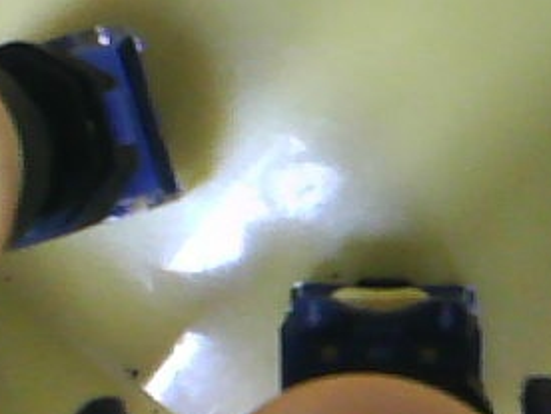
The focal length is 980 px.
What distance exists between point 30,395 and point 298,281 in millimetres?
51

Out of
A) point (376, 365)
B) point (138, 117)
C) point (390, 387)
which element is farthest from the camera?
point (138, 117)

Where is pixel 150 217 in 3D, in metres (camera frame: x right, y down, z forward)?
(-0.023, 0.002, 0.180)

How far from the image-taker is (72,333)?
0.600 ft

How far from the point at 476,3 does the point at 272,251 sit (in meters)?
0.057

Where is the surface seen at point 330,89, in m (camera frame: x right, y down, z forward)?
(0.010, -0.021, 0.174)

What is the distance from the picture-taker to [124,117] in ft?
0.518

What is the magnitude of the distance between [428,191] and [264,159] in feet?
0.098

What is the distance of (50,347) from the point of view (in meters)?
0.182

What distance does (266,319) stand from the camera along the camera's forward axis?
0.586 feet

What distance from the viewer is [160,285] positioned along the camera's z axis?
0.181 metres

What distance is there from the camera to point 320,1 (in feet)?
0.568

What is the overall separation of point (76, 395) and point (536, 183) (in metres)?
0.090

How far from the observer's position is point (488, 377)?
17.4 cm

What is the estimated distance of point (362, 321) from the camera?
13.8 cm

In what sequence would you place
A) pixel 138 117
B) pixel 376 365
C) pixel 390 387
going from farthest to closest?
pixel 138 117 > pixel 376 365 > pixel 390 387

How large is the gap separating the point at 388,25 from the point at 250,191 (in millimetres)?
38

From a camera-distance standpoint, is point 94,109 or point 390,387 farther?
point 94,109

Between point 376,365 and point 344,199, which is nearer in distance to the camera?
point 376,365

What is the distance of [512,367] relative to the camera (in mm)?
174

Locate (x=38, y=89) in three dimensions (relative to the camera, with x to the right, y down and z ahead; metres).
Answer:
(-0.033, -0.016, 0.138)

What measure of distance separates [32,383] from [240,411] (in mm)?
37

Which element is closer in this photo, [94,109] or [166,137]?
[94,109]
